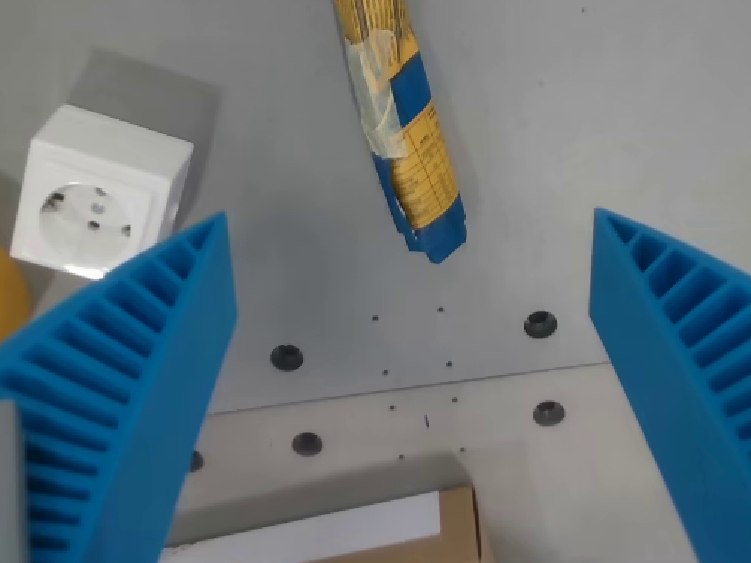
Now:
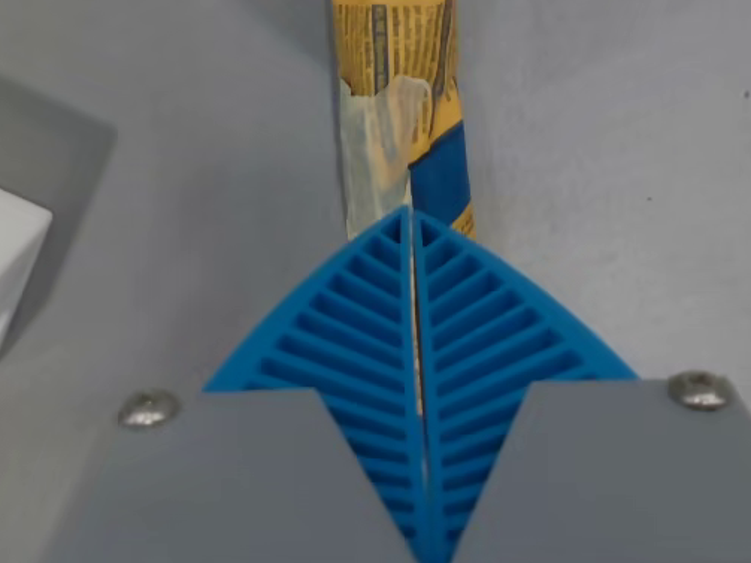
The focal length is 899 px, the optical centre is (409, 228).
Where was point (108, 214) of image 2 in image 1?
[224, 139]
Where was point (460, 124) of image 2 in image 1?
[418, 53]
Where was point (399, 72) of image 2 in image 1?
[374, 27]
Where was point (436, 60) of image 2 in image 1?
[393, 18]
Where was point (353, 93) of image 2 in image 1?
[351, 43]
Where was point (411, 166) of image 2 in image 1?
[390, 80]
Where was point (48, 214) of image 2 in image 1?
[192, 145]
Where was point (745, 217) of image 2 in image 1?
[600, 84]
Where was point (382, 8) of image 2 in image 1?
out of view
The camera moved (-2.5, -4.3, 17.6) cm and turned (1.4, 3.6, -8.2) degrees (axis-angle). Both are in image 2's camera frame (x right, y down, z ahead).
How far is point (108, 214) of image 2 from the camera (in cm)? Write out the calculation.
Same point in image 1: (224, 139)
Lens distortion: small
With the camera's turn undone = (224, 139) rotated by (-1.4, -3.6, 8.2) degrees = (178, 130)
Shift in y = 130 - 214 = -84 px
Pixels from centre = 130 - 228 = -98 px
Depth = (focal length × move down - pixels from centre × move ahead) / shift = (899 × (-4.3) - (-98) × 17.6) / (-84) = (-3865.7 - (-1724.8)) / (-84) = -2140.9 / (-84) = 25.5 cm
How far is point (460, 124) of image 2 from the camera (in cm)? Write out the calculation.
Same point in image 1: (418, 53)
Lens distortion: small
With the camera's turn undone = (418, 53) rotated by (-1.4, -3.6, 8.2) degrees = (385, 75)
Shift in x = 385 - 460 = -75 px
Pixels from centre = 385 - 409 = -24 px
Depth = (focal length × move right - pixels from centre × move ahead) / shift = (899 × (-2.5) - (-24) × 17.6) / (-75) = (-2247.5 - (-422.4)) / (-75) = -1825.1 / (-75) = 24.3 cm
